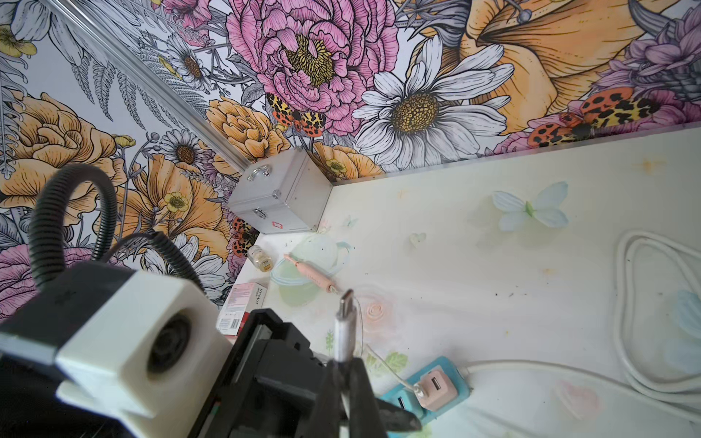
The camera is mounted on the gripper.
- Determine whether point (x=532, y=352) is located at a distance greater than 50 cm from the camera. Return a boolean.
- false
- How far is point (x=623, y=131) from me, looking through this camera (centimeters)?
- It's roughly 40.3 cm from the lens.
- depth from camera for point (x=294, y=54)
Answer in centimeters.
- 48.8 cm, roughly.
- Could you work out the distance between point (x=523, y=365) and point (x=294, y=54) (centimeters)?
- Straight line: 61.2 cm.
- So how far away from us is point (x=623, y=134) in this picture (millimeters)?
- Looks like 397 mm.
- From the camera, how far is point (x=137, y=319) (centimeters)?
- About 7.5 cm.
